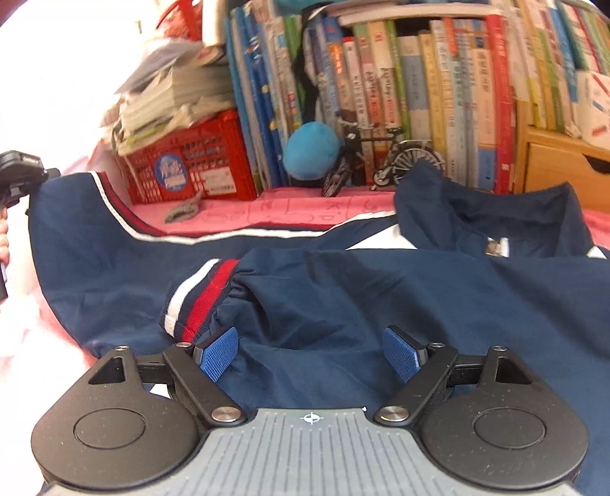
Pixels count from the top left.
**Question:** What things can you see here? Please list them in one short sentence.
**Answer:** I can see a navy garment with red and white stripes, a row of books, a red basket, a blue ball, a small model bicycle, pink fabric and a gripper in the foreground.

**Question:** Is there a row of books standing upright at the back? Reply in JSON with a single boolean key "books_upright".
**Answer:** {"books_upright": true}

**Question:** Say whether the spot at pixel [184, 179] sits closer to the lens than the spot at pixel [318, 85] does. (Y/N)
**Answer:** N

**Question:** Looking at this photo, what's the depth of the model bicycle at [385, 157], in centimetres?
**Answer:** It's about 34.4 cm away.

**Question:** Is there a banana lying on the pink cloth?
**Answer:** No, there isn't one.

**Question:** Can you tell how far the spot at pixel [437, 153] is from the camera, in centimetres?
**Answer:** The camera is 31.7 cm from the spot at pixel [437, 153].

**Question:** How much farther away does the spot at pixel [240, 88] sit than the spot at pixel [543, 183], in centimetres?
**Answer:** 8.6 cm, approximately.

